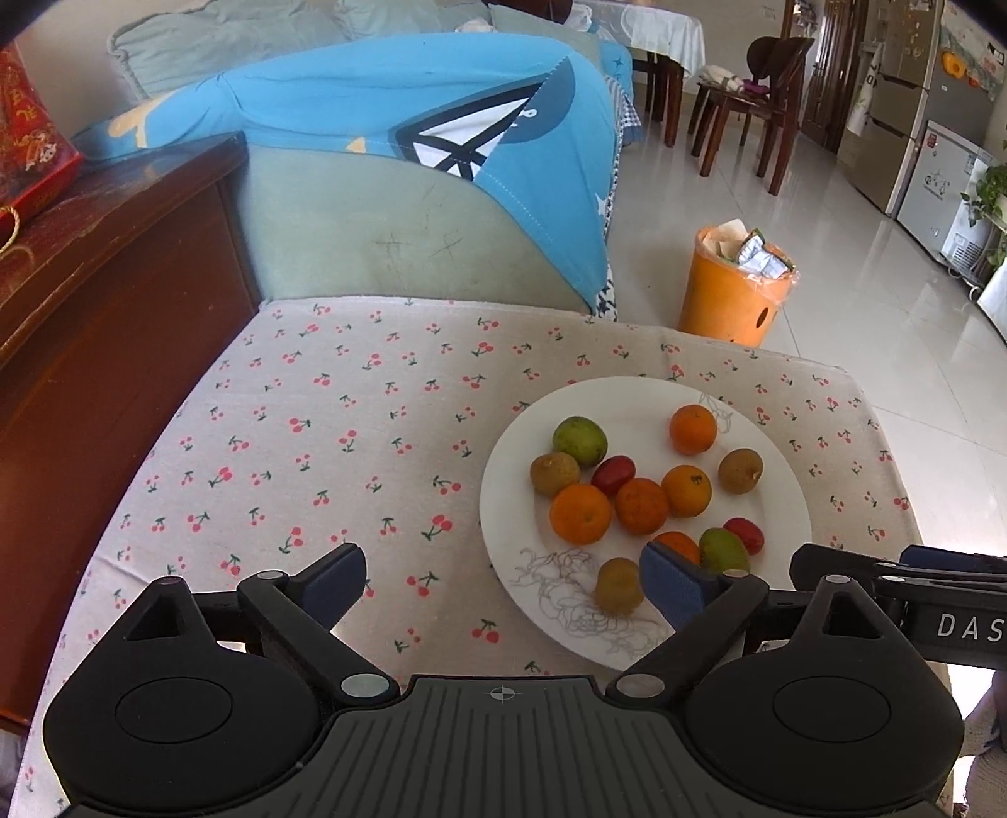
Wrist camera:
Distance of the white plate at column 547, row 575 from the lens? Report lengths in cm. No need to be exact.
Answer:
~24 cm.
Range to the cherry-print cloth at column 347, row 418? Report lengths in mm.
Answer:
~315 mm.
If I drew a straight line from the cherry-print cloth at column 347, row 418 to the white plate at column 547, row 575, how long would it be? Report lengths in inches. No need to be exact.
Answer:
~7 in.
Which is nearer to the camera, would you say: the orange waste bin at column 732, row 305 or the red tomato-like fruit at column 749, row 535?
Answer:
The red tomato-like fruit.
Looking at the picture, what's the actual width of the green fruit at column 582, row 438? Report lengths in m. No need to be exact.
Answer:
~0.03 m.
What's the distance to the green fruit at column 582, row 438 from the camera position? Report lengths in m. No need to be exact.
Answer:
~0.27 m.
